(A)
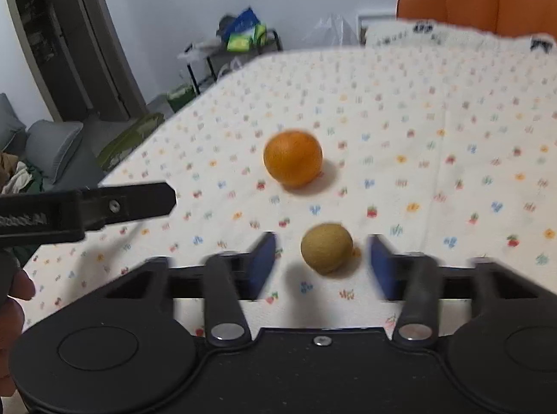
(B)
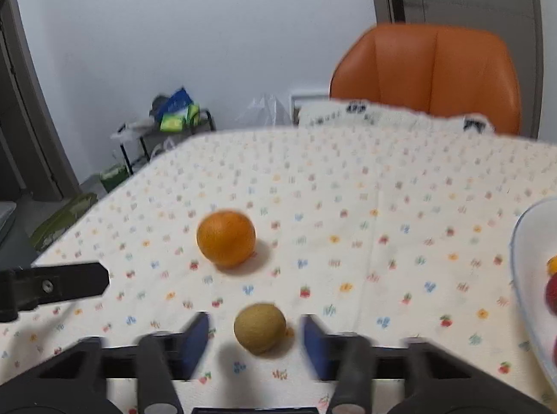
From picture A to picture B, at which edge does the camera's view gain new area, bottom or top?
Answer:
top
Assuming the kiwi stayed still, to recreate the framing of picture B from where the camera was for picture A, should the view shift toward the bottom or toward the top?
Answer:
toward the top
